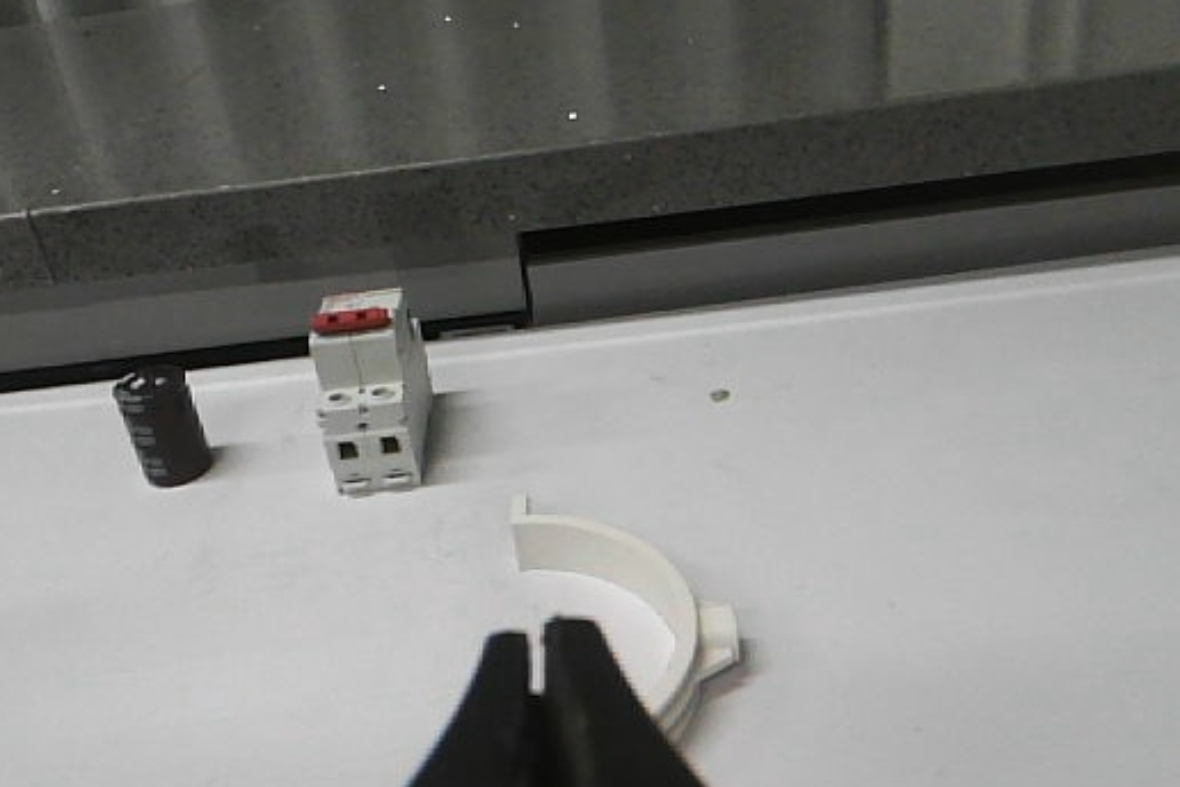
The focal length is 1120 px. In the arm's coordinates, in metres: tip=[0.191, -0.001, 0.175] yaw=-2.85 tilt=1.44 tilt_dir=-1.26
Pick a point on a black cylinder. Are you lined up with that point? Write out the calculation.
Black cylinder: pixel (152, 396)
Spot straight below the gripper: below the picture
Error right in the picture ≈ -0.184 m
Error up in the picture ≈ 0.335 m
Picture right, in the arm's axes = (cos(yaw), sin(yaw)) = (cos(-2.85), sin(-2.85)) = (-0.958, -0.287)
Picture up, in the arm's axes = (-sin(yaw), cos(yaw)) = (0.287, -0.958)
Move = error right × picture right + error up × picture up = -0.184 × (-0.958, -0.287) + 0.335 × (0.287, -0.958) = (0.272, -0.268) m
Goal = tip + move = (0.191, -0.001) + (0.272, -0.268) = (0.463, -0.269) m
Length of the move = √(0.272² + (-0.268)²) = 0.382 m
Lined up (within 0.02 m)? 0.382 ≥ 0.02, so no
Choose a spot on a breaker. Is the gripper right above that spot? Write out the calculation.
Breaker: pixel (369, 353)
Spot straight below the gripper: below the picture
Error right in the picture ≈ -0.086 m
Error up in the picture ≈ 0.323 m
Picture right, in the arm's axes = (cos(yaw), sin(yaw)) = (cos(-2.85), sin(-2.85)) = (-0.958, -0.287)
Picture up, in the arm's axes = (-sin(yaw), cos(yaw)) = (0.287, -0.958)
Move = error right × picture right + error up × picture up = -0.086 × (-0.958, -0.287) + 0.323 × (0.287, -0.958) = (0.175, -0.285) m
Goal = tip + move = (0.191, -0.001) + (0.175, -0.285) = (0.366, -0.286) m
Length of the move = √(0.175² + (-0.285)²) = 0.334 m
Lined up (within 0.02 m)? 0.334 ≥ 0.02, so no
